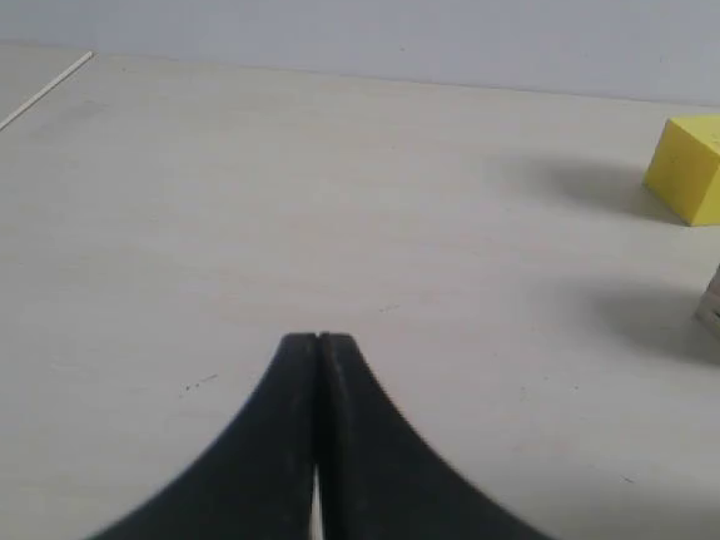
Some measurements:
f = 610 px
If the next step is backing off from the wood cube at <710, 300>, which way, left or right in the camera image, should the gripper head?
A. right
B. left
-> B
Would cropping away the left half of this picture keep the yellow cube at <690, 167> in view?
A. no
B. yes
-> B
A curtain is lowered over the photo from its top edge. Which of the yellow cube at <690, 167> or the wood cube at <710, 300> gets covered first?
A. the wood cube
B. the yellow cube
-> B
